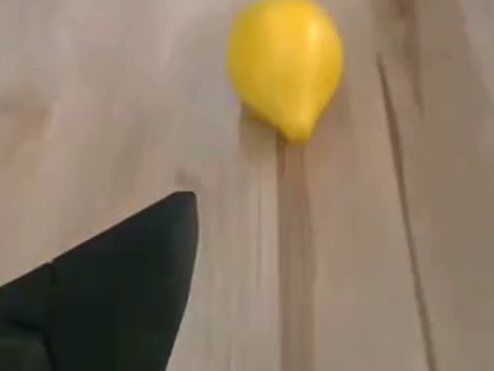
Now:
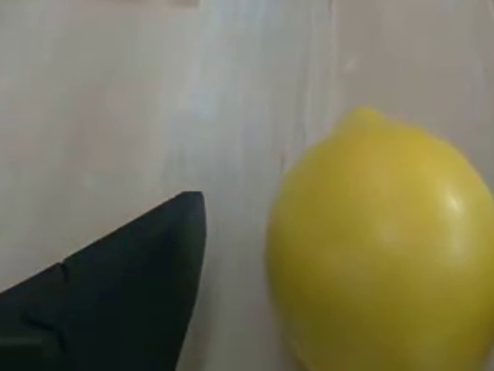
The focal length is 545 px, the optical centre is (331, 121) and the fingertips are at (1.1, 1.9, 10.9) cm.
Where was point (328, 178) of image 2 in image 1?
[250, 28]
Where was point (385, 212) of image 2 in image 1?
[279, 39]
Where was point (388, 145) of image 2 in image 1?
[282, 5]
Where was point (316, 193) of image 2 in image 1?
[246, 34]
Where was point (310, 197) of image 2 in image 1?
[247, 32]
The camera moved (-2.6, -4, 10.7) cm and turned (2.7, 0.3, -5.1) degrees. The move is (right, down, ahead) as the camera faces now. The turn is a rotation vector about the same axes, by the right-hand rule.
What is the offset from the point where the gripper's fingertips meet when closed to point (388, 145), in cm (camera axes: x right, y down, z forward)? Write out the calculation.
Same point in image 1: (282, 5)
Lens distortion: small
Corrected for the turn = (282, 5) rotated by (-2.7, -0.3, 5.1) degrees = (289, 28)
Disparity in y = 28 - 145 = -117 px
Pixels from centre = 28 - 121 = -93 px
Depth = (focal length · move down - pixels from centre · move ahead) / disparity = (545 · (-4) - (-93) · 10.7) / (-117) = (-2180 - (-995.1)) / (-117) = -1184.9 / (-117) = 10.1 cm
Right of the camera = (x - centre x) · depth / focal length = (388 - 331) · 10.1 / 545 = 1.1 cm
Down from the camera = (y - centre y) · depth / focal length = (145 - 121) · 10.1 / 545 = 0.4 cm
Offset = (right, down, depth) - fingertips = (1.1, 0.4, 10.1) - (1.1, 1.9, 10.9) = (0.0, -1.5, -0.8) cm
Between the fingers? maybe
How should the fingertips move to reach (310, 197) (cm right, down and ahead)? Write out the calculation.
Same point in image 1: (247, 32)
Lens distortion: small
Corrected for the turn = (247, 32) rotated by (-2.7, -0.3, 5.1) degrees = (252, 51)
Disparity in y = 51 - 197 = -146 px
Pixels from centre = 51 - 121 = -70 px
Depth = (focal length · move down - pixels from centre · move ahead) / disparity = (545 · (-4) - (-70) · 10.7) / (-146) = (-2180 - (-749)) / (-146) = -1431 / (-146) = 9.8 cm
Right of the camera = (x - centre x) · depth / focal length = (310 - 331) · 9.8 / 545 = -0.4 cm
Down from the camera = (y - centre y) · depth / focal length = (197 - 121) · 9.8 / 545 = 1.4 cm
Offset = (right, down, depth) - fingertips = (-0.4, 1.4, 9.8) - (1.1, 1.9, 10.9) = (-1.5, -0.5, -1.1) cm
Between the fingers? yes
